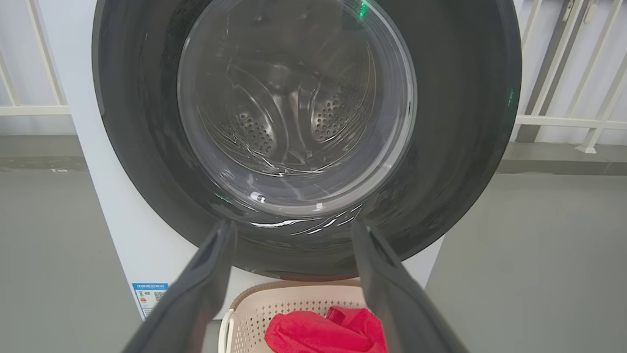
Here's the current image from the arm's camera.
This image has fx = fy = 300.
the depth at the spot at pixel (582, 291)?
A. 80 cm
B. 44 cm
A

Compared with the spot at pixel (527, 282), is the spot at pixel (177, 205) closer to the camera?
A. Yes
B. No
A

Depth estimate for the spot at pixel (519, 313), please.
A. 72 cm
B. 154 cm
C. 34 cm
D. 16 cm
A

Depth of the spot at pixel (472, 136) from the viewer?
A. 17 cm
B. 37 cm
B

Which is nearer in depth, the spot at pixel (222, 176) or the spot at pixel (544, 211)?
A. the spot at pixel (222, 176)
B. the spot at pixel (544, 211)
A

